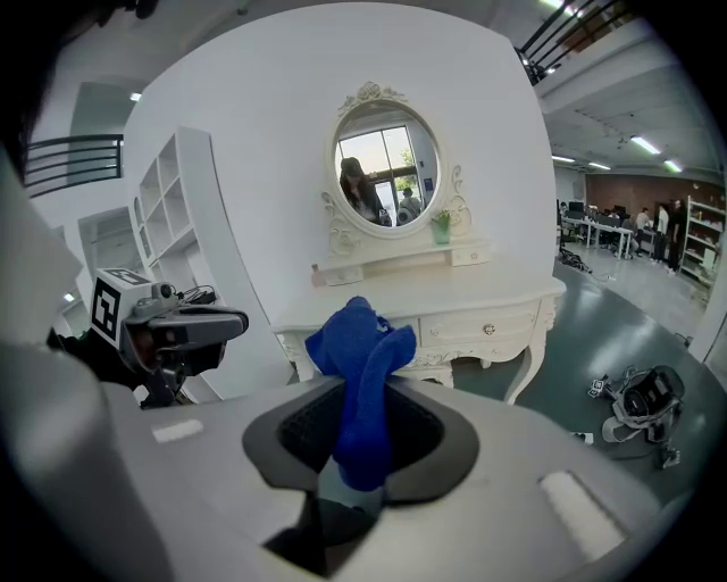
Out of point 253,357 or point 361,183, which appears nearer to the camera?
point 361,183

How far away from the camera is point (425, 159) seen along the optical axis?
0.627 m

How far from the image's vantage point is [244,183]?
2.540 feet

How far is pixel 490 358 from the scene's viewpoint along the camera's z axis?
0.468m

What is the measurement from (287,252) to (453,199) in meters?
0.880

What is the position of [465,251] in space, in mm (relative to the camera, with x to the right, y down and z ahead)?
(406, -157, 623)

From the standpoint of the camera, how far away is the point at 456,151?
21.74 inches

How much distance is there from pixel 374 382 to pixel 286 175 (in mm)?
993

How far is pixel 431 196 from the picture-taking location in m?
0.687

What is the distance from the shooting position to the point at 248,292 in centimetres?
100.7

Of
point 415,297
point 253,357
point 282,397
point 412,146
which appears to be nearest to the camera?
point 282,397

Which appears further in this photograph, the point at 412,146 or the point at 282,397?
the point at 412,146

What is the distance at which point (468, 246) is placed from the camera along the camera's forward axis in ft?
2.005

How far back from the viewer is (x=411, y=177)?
0.672m

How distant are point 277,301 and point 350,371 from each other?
112.1 centimetres

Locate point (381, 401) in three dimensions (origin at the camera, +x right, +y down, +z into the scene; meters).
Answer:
(0.010, 0.062, 0.086)

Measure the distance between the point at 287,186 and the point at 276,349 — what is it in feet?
3.579

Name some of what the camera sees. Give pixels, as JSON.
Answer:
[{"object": "oval mirror", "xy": [385, 166]}]
